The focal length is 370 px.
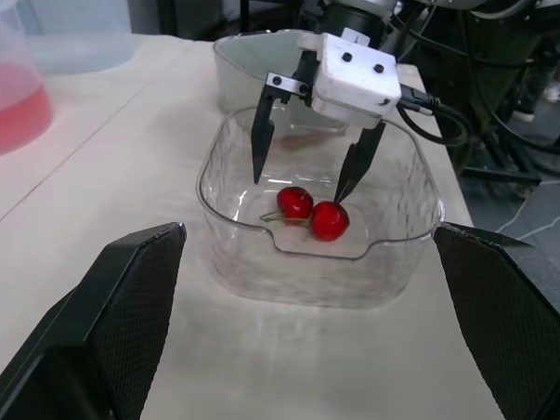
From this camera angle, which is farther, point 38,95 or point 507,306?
point 38,95

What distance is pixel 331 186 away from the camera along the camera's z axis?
353 mm

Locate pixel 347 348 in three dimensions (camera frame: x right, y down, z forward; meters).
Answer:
(0.042, 0.087, 0.229)

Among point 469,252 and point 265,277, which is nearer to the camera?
point 469,252

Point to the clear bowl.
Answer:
[313, 273]

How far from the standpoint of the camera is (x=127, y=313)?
0.213ft

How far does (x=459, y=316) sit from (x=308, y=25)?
244 millimetres

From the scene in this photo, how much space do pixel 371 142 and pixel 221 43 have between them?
10.31 inches

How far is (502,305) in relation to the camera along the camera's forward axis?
0.232 ft

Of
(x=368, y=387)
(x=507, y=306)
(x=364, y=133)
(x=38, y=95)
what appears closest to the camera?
(x=507, y=306)

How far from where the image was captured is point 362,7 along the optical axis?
0.237m

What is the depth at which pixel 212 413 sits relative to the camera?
0.194 meters

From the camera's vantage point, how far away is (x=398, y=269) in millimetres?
243

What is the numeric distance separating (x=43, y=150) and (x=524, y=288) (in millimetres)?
436

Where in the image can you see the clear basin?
(230,67)

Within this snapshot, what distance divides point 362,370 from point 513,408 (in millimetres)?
163

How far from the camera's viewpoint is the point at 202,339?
0.227 metres

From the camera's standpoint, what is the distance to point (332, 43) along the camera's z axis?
20.8 cm

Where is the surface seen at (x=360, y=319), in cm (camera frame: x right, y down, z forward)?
(5.4, 7.4, 24.7)
